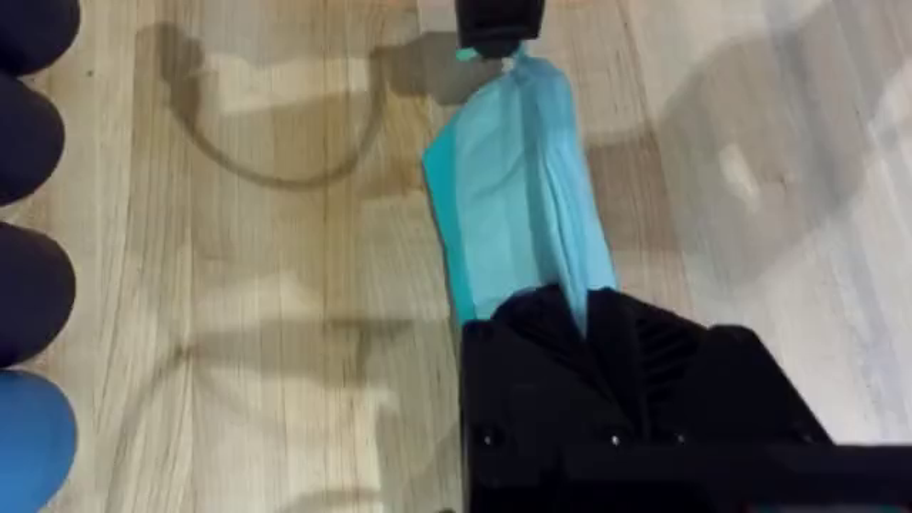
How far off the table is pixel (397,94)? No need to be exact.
about 0 mm

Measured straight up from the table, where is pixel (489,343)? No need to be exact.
about 155 mm

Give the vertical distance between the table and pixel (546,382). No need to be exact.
about 166 mm

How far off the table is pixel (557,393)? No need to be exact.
about 170 mm

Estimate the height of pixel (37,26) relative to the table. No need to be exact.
about 19 mm

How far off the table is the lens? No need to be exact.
about 282 mm

